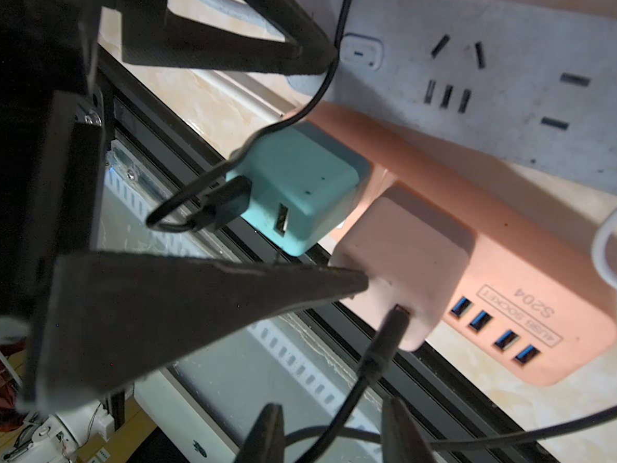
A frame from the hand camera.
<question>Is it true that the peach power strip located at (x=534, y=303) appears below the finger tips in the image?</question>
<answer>Nope.</answer>
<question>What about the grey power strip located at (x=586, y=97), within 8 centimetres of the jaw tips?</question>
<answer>Nope.</answer>
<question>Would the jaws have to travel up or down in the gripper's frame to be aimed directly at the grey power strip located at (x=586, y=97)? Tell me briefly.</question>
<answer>You'd move up.</answer>
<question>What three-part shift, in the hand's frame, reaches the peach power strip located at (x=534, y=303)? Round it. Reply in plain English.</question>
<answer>8 centimetres right, 0 centimetres up and 5 centimetres forward in the gripper frame.</answer>
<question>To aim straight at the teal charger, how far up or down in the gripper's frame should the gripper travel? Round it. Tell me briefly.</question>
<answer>Move 5 centimetres up.</answer>
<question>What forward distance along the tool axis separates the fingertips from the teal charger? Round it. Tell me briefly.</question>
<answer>6 centimetres.</answer>
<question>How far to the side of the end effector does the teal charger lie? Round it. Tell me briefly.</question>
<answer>Best guess: 1 centimetre left.</answer>
